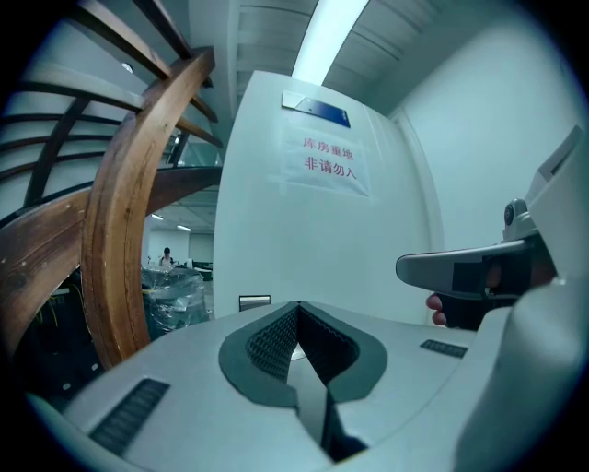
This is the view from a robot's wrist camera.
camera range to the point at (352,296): 359 mm.
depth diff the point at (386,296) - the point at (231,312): 137 mm.
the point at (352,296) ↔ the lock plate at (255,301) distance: 261 mm.
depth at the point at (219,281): 267 mm.
